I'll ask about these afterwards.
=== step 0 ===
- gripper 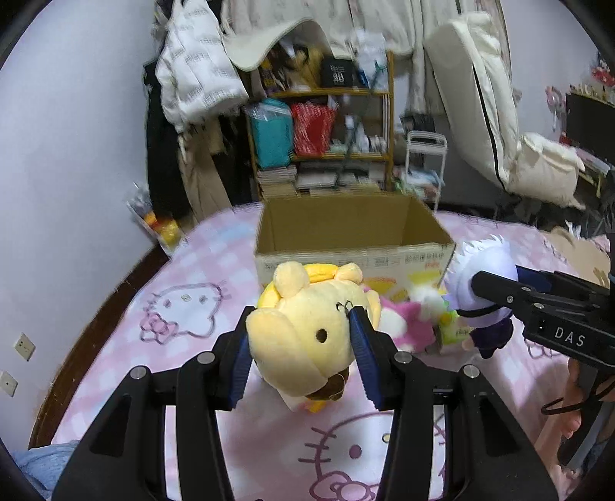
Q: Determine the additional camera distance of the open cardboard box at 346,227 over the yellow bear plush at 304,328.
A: 290 mm.
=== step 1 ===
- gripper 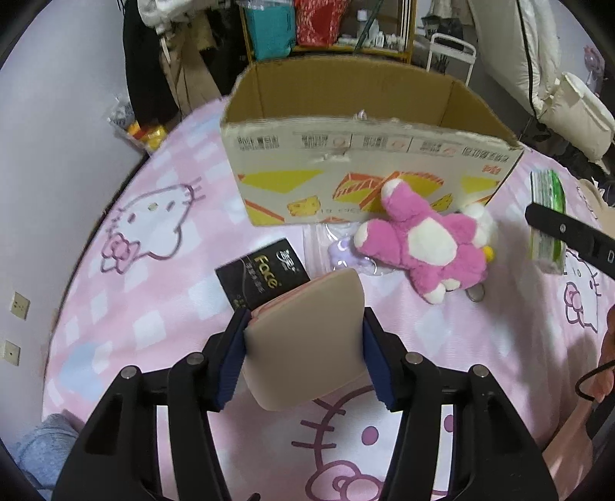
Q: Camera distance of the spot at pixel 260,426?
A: 138 mm.
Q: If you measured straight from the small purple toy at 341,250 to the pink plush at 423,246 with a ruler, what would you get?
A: 71 mm.
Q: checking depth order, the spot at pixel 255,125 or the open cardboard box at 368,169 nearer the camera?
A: The spot at pixel 255,125.
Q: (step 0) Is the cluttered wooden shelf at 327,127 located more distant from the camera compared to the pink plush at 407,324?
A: Yep.
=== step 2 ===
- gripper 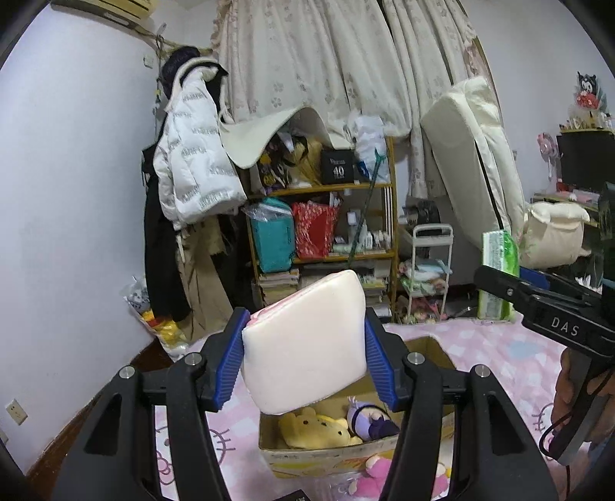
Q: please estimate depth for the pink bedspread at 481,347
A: 375 mm.
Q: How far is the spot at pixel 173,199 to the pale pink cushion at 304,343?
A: 888 mm.
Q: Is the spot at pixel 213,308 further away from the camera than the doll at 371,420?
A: Yep.
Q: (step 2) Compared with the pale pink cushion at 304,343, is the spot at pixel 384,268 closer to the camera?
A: Nope.
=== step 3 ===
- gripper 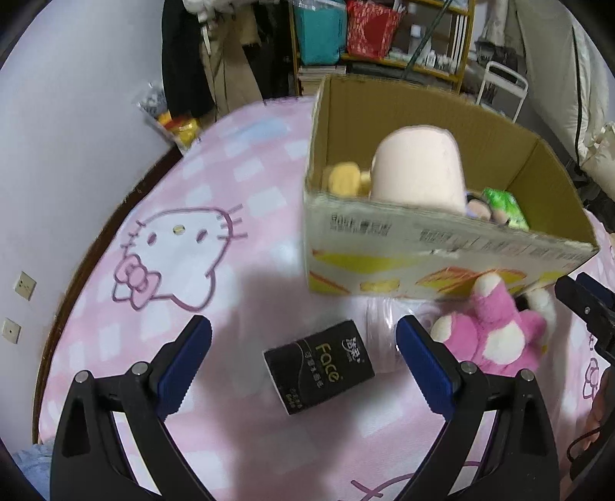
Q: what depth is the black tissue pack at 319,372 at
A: 134 mm.
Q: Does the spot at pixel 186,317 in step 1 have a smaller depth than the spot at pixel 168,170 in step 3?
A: Yep.
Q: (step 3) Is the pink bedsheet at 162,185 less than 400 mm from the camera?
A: Yep.
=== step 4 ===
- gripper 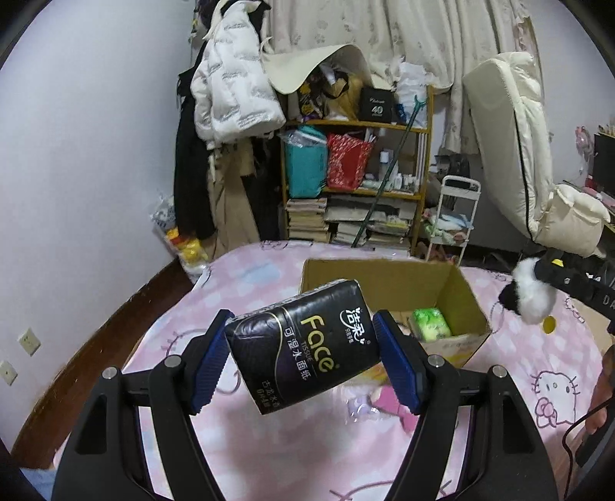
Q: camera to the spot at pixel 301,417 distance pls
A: 242 mm.
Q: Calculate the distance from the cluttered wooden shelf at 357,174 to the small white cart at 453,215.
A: 517 mm.
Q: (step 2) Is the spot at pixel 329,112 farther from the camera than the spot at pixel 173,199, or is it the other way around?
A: The spot at pixel 329,112.
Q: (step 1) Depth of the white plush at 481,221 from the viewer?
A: 163 mm.
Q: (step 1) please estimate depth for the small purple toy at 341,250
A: 205 mm.
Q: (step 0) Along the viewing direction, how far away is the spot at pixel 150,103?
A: 744 mm.
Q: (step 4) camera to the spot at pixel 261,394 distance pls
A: 84 mm.
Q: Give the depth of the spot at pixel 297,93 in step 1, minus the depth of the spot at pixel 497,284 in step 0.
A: 103 mm.
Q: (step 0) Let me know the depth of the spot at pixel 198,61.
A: 586 mm.
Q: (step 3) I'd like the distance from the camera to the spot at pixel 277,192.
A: 241 mm.
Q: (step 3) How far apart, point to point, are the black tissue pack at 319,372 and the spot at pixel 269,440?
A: 66 mm.
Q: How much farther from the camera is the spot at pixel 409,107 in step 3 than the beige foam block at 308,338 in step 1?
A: 67 mm.
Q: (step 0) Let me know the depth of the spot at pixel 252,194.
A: 1212 mm.
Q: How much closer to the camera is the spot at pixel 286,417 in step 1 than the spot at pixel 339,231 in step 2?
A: 1048 mm.
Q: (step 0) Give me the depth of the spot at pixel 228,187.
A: 1156 mm.
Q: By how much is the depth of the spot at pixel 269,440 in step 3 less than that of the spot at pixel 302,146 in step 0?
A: 924 mm.
